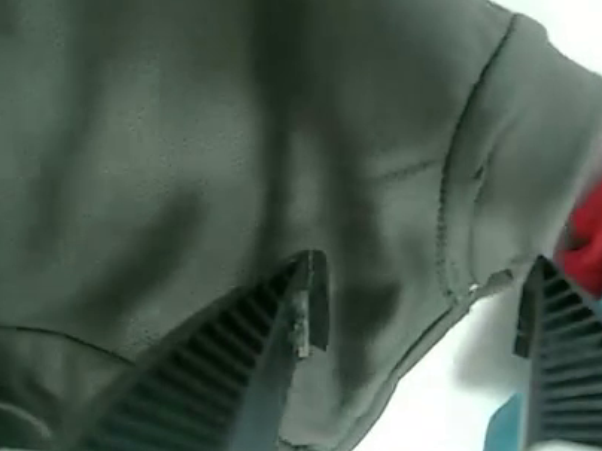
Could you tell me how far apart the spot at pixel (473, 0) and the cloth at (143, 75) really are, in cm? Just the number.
7.4
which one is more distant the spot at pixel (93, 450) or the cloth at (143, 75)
cloth at (143, 75)
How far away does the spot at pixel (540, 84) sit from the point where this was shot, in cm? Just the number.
13.9
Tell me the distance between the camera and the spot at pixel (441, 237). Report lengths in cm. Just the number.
15.4
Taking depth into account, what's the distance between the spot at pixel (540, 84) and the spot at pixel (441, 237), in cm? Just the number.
4.1
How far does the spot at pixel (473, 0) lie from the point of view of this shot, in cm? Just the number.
13.6
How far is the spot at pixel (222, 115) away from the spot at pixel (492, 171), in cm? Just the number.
6.2
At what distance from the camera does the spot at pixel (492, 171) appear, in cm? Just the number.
14.6
